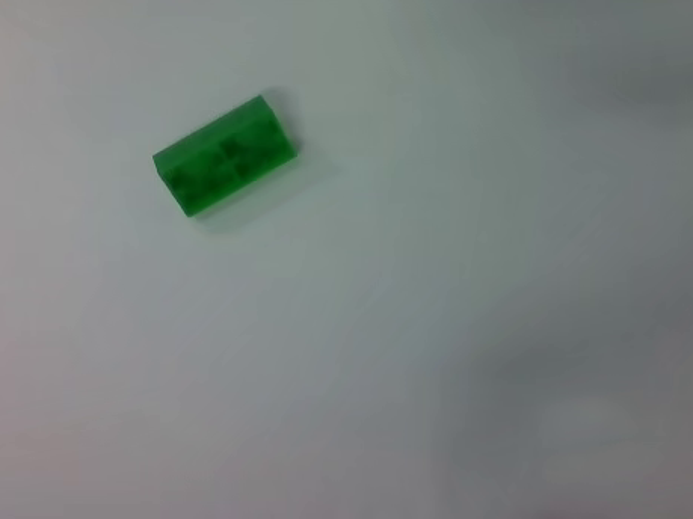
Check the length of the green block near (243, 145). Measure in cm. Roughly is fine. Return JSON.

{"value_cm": 3}

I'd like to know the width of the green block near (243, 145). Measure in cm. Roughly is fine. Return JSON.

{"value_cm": 2}

